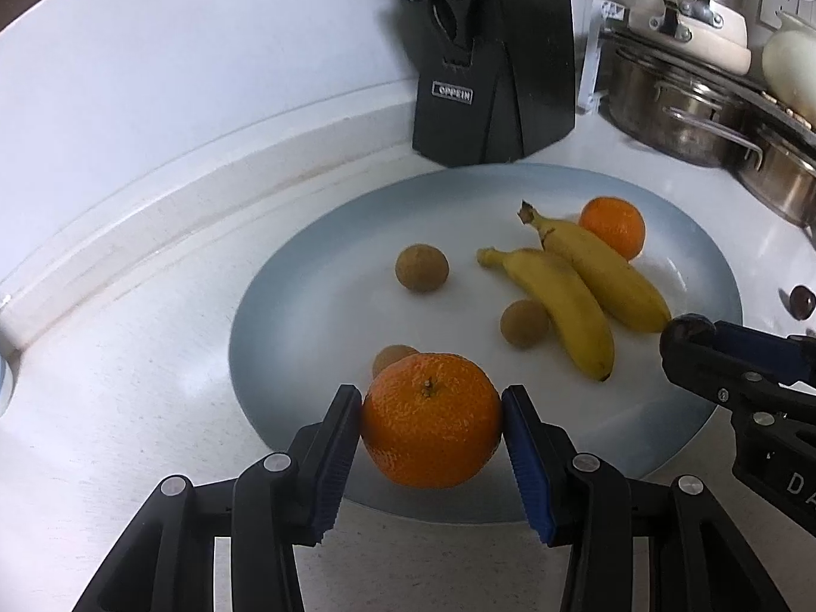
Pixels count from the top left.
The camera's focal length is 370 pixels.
The span of the orange fruit at (430,407) from edge to edge is 42 millimetres.
The pale plate at (314,319) and the orange fruit at (430,407) are 109 millimetres apart.
The range from the camera to the pale plate is 188 millimetres.
